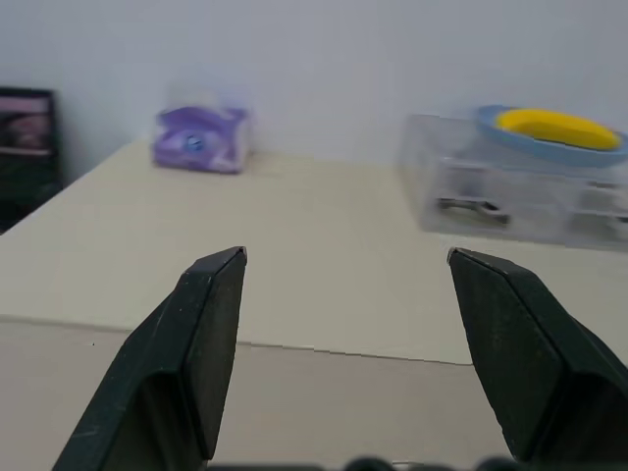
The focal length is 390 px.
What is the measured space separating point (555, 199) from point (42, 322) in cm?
53.9

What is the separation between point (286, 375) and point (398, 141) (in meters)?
0.48

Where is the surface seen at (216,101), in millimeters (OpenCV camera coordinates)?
(-166, -221, 632)

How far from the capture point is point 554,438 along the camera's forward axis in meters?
0.07

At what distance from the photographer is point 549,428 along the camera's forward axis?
2.57 inches

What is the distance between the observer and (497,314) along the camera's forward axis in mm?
79

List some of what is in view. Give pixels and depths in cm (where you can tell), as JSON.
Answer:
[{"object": "white wall", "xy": [324, 59]}, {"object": "blue bowl", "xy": [538, 148], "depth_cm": 46.4}, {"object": "dark screen", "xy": [25, 137]}, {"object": "purple tissue box", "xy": [198, 140], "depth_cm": 56.3}, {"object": "clear plastic box", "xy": [520, 191]}]

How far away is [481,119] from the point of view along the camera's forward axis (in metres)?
0.52

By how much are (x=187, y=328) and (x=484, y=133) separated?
0.53m

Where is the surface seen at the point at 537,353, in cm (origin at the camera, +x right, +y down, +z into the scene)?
(3.7, 2.0, 6.7)

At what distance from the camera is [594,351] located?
62 millimetres

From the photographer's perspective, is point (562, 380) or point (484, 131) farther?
point (484, 131)

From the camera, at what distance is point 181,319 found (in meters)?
0.07

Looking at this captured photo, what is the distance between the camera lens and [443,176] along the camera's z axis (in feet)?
1.51

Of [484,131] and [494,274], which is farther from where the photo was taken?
[484,131]

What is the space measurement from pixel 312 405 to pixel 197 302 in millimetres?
212

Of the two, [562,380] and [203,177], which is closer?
[562,380]

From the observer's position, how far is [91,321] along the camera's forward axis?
30.2cm
